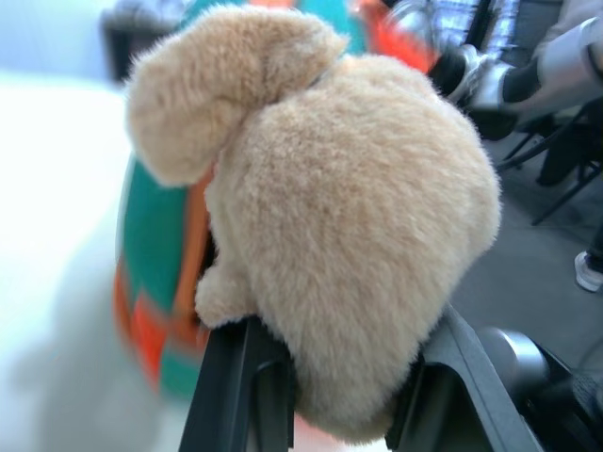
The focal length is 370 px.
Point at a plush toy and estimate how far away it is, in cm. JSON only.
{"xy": [352, 190], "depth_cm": 6.0}
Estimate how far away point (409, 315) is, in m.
0.060
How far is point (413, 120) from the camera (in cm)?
6.5
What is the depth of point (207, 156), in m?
0.073
